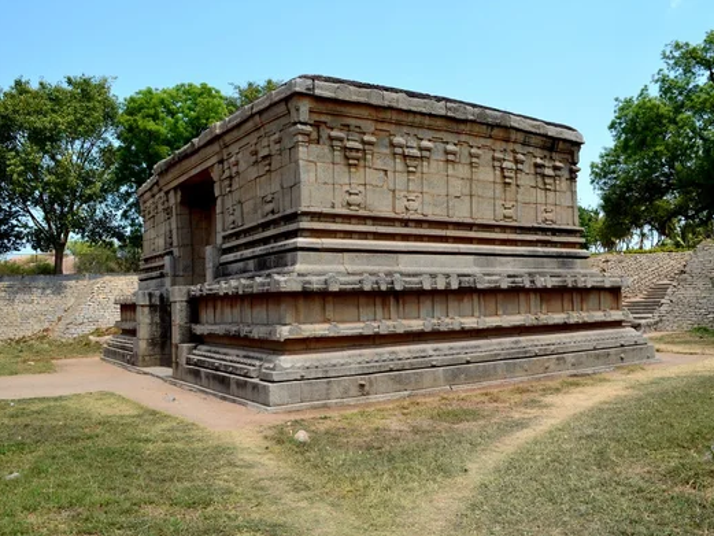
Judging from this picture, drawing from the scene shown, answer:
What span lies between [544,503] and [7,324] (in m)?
31.9

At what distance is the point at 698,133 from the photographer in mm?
33525

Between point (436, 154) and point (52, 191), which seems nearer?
point (436, 154)

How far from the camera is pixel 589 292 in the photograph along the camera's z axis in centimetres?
1395

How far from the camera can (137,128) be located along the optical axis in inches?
1348

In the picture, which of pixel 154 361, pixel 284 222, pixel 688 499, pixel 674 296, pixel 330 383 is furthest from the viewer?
pixel 674 296

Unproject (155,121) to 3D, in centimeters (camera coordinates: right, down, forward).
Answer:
(-1059, -771, 3459)

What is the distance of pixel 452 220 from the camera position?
1268cm

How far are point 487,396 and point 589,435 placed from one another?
3297 mm

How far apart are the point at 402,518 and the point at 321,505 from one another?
0.73 m

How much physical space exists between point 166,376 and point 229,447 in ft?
23.6

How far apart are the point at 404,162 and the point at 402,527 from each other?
8.36 m

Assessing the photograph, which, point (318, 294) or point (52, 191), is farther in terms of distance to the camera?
point (52, 191)

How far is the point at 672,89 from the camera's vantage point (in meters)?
35.6

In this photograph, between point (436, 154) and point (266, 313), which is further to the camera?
point (436, 154)

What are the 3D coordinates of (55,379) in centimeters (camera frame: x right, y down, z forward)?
(-667, 246, 1461)

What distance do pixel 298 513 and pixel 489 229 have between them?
9.23 metres

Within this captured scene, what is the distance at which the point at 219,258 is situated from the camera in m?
14.0

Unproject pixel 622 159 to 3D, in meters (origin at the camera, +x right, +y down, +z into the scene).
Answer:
(15.90, -6.47, 38.58)

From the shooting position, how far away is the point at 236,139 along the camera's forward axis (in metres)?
13.3

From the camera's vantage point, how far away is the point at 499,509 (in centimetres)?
485

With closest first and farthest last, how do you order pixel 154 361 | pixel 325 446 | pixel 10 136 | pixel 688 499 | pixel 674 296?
pixel 688 499, pixel 325 446, pixel 154 361, pixel 674 296, pixel 10 136

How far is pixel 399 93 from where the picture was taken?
11889 millimetres
